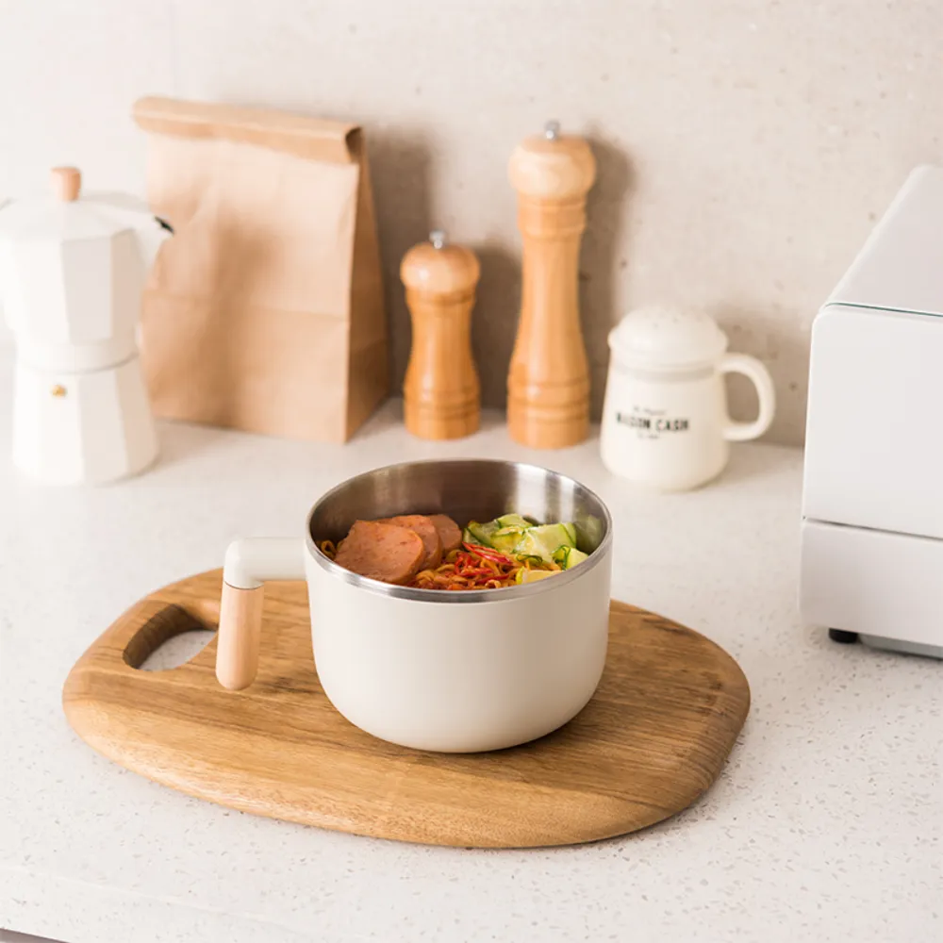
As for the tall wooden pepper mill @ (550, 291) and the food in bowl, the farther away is the tall wooden pepper mill.
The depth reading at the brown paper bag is 1.53 m.
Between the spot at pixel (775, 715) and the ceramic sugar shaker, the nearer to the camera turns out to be the spot at pixel (775, 715).
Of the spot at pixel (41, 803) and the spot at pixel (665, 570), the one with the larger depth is the spot at pixel (665, 570).
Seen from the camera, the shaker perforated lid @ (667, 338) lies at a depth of 1.41 m.
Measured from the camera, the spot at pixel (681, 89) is 1.46 m away.
